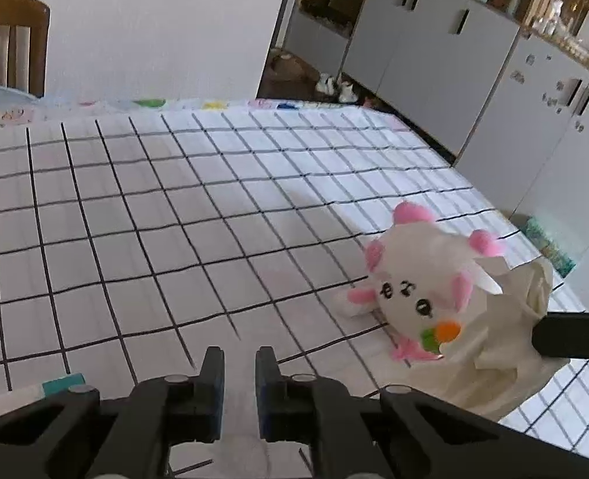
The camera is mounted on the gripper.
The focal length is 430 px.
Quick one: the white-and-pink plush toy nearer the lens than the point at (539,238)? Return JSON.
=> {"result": true}
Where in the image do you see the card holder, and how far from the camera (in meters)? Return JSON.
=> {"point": null, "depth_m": null}
